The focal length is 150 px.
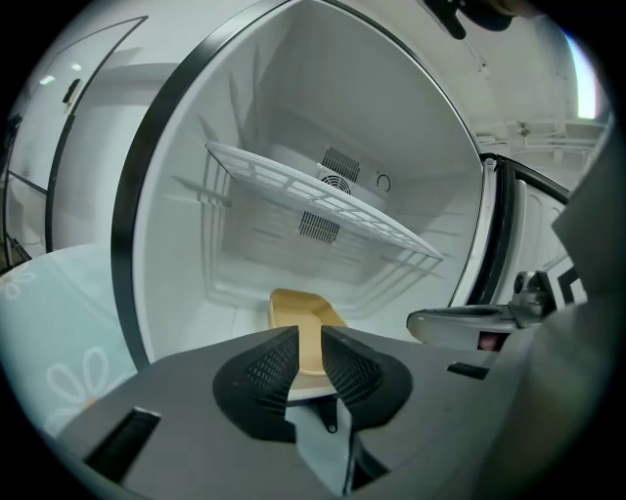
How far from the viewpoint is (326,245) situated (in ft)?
1.052

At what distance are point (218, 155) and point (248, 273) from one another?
0.228 metres

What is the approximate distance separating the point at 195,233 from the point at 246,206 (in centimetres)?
13.9

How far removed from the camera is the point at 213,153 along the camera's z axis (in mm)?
92

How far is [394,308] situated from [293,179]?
31.3cm

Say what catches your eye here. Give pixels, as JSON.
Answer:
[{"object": "open fridge", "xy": [245, 116]}]

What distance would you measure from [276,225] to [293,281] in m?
0.127

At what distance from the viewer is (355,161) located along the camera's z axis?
29.2cm

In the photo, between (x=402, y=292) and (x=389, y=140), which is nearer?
(x=389, y=140)

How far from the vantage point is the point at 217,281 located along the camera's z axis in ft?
0.830

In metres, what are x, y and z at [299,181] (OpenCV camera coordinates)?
(-0.011, -0.056, 0.112)

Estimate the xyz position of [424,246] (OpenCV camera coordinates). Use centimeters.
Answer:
(16.0, -0.6, 18.3)

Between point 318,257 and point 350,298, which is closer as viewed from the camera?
point 318,257

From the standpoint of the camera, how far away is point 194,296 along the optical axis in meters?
0.151

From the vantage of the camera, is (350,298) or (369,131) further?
(350,298)

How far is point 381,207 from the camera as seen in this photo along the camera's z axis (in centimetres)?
33.9

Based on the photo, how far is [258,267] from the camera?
0.929 feet

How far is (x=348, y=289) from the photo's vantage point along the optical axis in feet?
1.212
